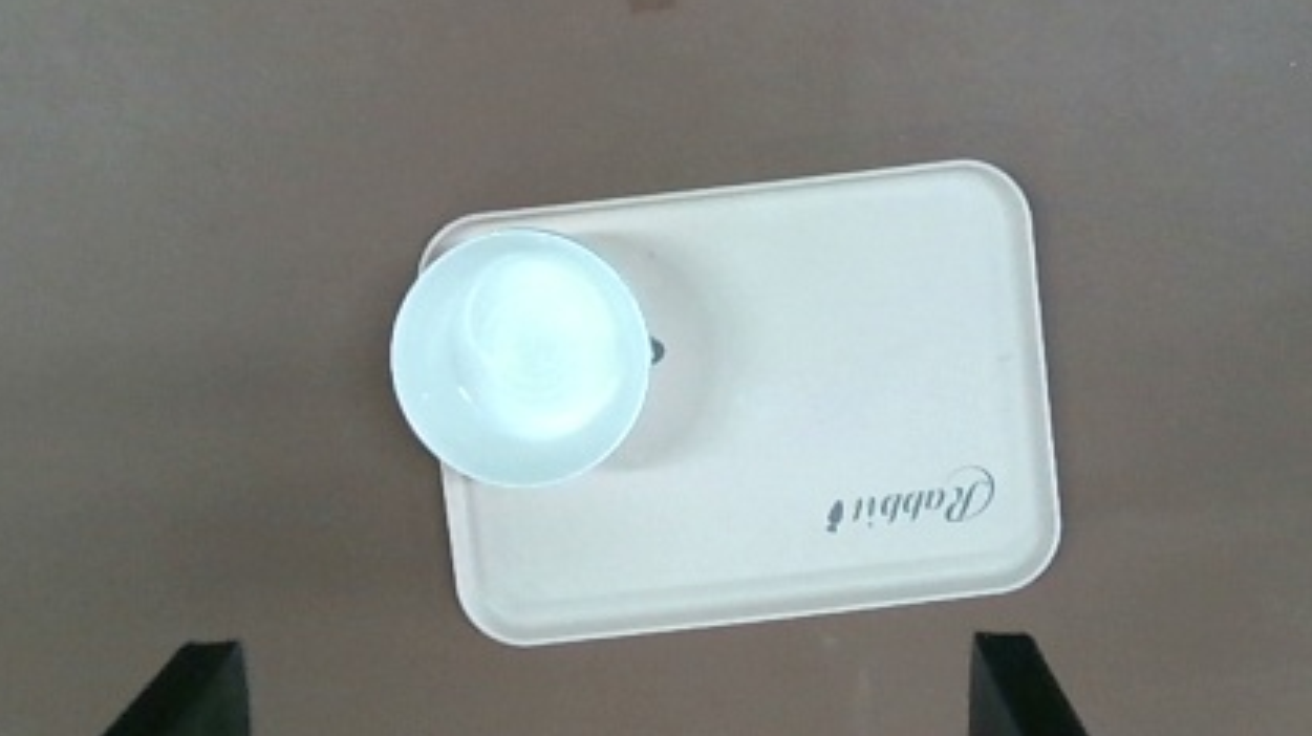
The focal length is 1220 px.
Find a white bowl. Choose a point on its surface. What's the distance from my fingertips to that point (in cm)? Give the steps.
Where the fingertips would meet: at (616, 660), depth ≈ 16.4 cm
White bowl: at (517, 344), depth ≈ 59.5 cm
Forward = object depth - fingertip depth = 59.5 - 16.4 = 43.1 cm
Right of the fingertips ≈ -7.5 cm
Down from the fingertips ≈ 0.9 cm
Distance = sqrt(forward^2 + right^2 + down^2) = sqrt(43.1^2 + (-7.5)^2 + 0.9^2) = 43.8 cm
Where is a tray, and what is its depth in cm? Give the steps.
Pixel: (841, 445)
Opposite edges: (719, 190), (766, 619)
Size in the image = sqrt((766 - 719)^2 + (619 - 190)^2) = 432 px
Actual size ≈ 21.9 cm
Depth = focal length * actual size / size in the image = 1220 * 21.9 / 432 = 61.8 cm
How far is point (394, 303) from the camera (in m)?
0.61
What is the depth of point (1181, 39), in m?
0.61
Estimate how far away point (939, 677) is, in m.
0.62
